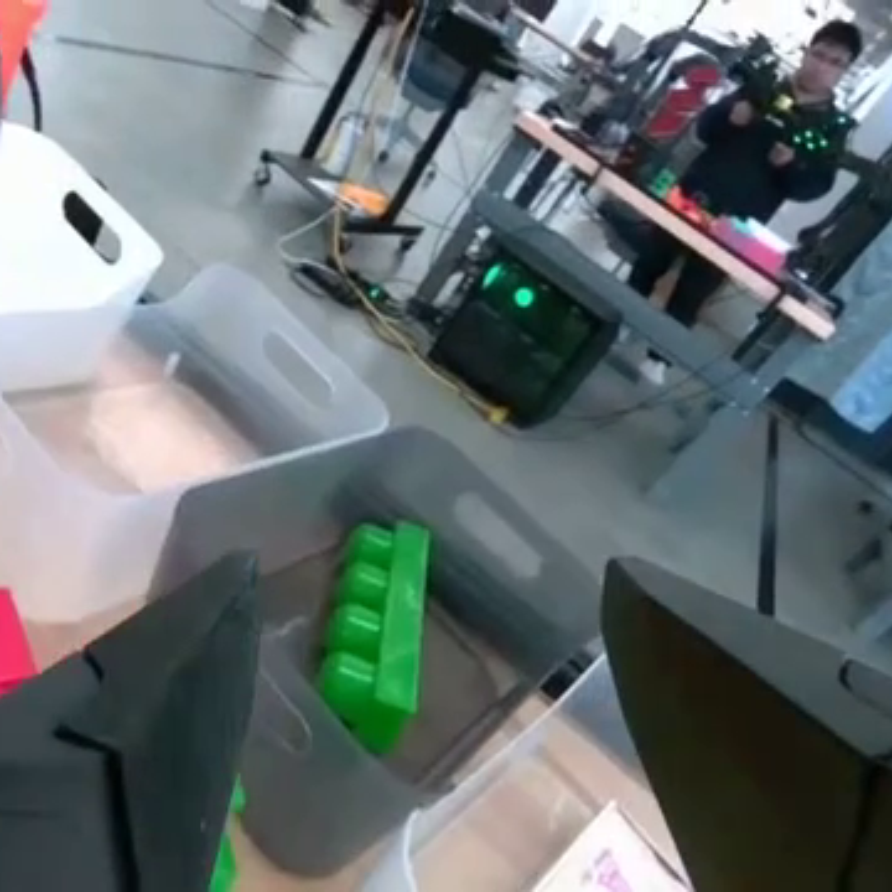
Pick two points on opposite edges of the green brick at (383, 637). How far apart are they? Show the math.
Physical size ≈ 4.4 cm
Opposite edges: (323, 633), (419, 640)
Size in pixels = sqrt((419 - 323)^2 + (640 - 633)^2) = 96 px
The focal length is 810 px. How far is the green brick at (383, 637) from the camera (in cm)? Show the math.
Depth = focal length * physical size / size in pixels = 810 * 4.4 / 96 = 37.1 cm
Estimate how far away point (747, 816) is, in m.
0.073
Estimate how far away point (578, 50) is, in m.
3.326
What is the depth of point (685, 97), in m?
2.917
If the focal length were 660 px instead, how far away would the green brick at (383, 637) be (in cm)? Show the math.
Depth = focal length * physical size / size in pixels = 660 * 4.4 / 96 = 30.3 cm
